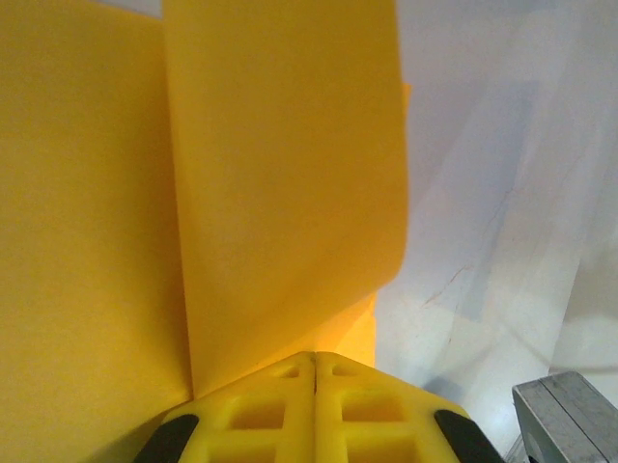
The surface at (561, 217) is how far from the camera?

32.0 cm

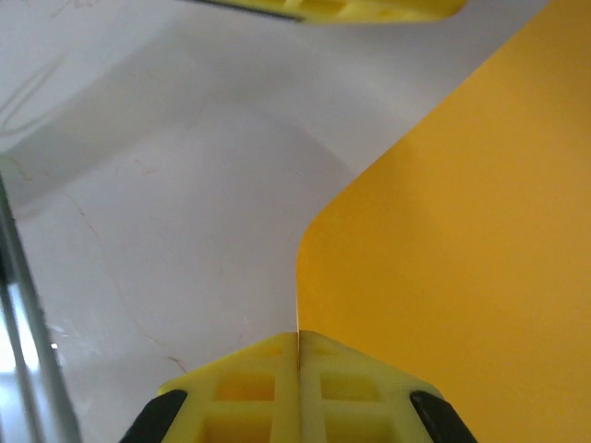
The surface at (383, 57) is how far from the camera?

16.7 cm

